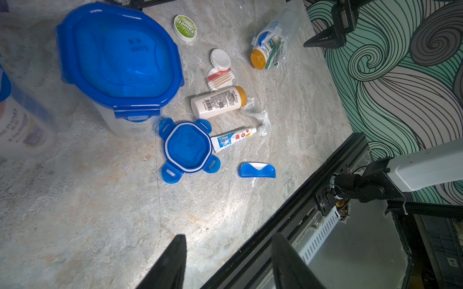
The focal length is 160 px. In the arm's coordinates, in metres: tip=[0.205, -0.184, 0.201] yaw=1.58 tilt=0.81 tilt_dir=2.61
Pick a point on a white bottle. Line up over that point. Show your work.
White bottle: at (211, 104)
Where the gripper would land: (170, 204)
Gap right in the picture ≈ 0.062 m
Gap up in the picture ≈ 0.169 m
Picture right, in the arm's axes = (cos(yaw), sin(yaw)) = (cos(1.58), sin(1.58)) = (-0.009, 1.000)
Picture up, in the arm's axes = (-sin(yaw), cos(yaw)) = (-1.000, -0.009)
Move = gap right · picture right + gap up · picture up = 0.062 · (-0.009, 1.000) + 0.169 · (-1.000, -0.009) = (-0.170, 0.060) m
New position = tip + move = (0.205, -0.184) + (-0.170, 0.060) = (0.035, -0.124) m
Distance to move = √((-0.170)² + 0.060²) = 0.180 m
Already lined up (within 0.02 m)? 0.180 ≥ 0.02, so no
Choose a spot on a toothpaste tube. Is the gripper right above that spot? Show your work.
Toothpaste tube: at (224, 141)
Where the gripper would land: (170, 204)
Gap right in the picture ≈ 0.095 m
Gap up in the picture ≈ 0.108 m
Picture right, in the arm's axes = (cos(yaw), sin(yaw)) = (cos(1.58), sin(1.58)) = (-0.009, 1.000)
Picture up, in the arm's axes = (-sin(yaw), cos(yaw)) = (-1.000, -0.009)
Move = gap right · picture right + gap up · picture up = 0.095 · (-0.009, 1.000) + 0.108 · (-1.000, -0.009) = (-0.109, 0.094) m
New position = tip + move = (0.205, -0.184) + (-0.109, 0.094) = (0.096, -0.090) m
Distance to move = √((-0.109)² + 0.094²) = 0.144 m
Lined up (within 0.02 m)? 0.144 ≥ 0.02, so no
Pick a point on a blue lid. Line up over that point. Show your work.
Blue lid: at (119, 55)
Where the gripper would land: (170, 204)
Gap right in the picture ≈ -0.070 m
Gap up in the picture ≈ 0.125 m
Picture right, in the arm's axes = (cos(yaw), sin(yaw)) = (cos(1.58), sin(1.58)) = (-0.009, 1.000)
Picture up, in the arm's axes = (-sin(yaw), cos(yaw)) = (-1.000, -0.009)
Move = gap right · picture right + gap up · picture up = -0.070 · (-0.009, 1.000) + 0.125 · (-1.000, -0.009) = (-0.124, -0.071) m
New position = tip + move = (0.205, -0.184) + (-0.124, -0.071) = (0.081, -0.255) m
Distance to move = √((-0.124)² + (-0.071)²) = 0.143 m
Already lined up (within 0.02 m)? 0.143 ≥ 0.02, so no
